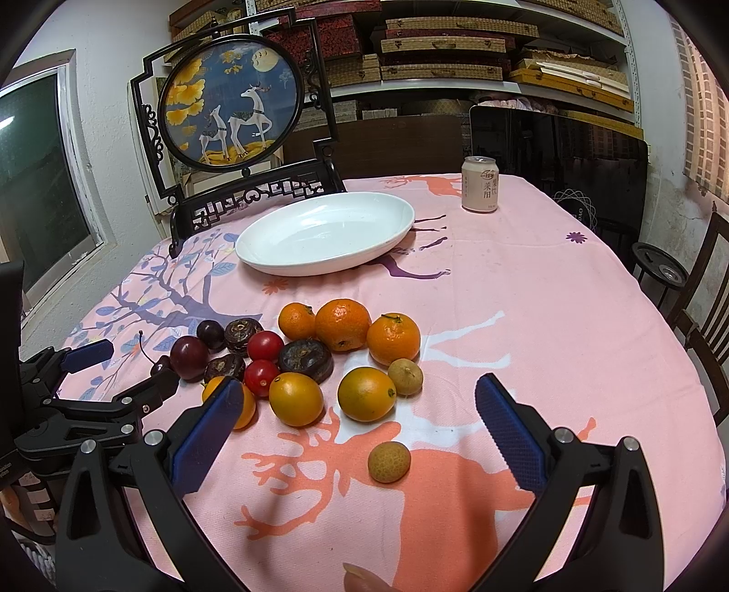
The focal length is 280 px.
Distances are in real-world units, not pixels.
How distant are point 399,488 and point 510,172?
122.5cm

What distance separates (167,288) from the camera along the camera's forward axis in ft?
1.232

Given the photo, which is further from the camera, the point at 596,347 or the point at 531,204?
the point at 531,204

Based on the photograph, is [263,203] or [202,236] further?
[263,203]

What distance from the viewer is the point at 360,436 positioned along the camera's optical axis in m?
0.170

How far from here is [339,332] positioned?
0.214 metres

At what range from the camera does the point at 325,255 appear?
35.7 cm

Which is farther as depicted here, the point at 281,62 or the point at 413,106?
the point at 413,106

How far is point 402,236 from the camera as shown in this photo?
1.052 feet

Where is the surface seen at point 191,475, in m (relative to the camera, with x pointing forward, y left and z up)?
(0.060, 0.051, -0.054)

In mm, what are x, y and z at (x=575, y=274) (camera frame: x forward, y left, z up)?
(256, -251, 26)

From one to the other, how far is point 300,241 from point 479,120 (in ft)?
3.160

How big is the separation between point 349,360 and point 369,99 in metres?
1.271

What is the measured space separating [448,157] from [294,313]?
111.9 cm

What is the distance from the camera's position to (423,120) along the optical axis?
999 mm

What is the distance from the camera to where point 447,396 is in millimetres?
183

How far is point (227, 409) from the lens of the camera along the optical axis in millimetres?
93
